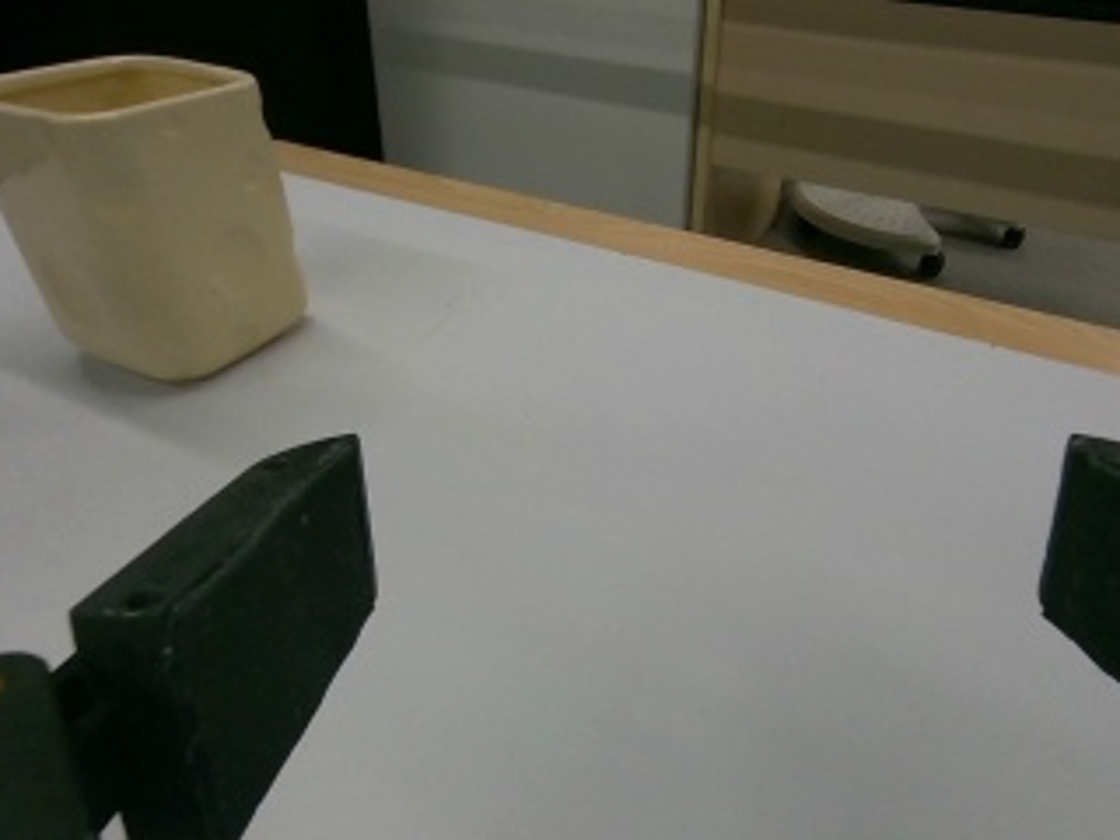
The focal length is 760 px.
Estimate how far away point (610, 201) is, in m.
1.611
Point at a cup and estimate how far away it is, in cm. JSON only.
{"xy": [124, 148], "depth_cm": 25.8}
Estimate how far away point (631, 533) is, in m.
0.256
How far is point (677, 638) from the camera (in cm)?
22.1
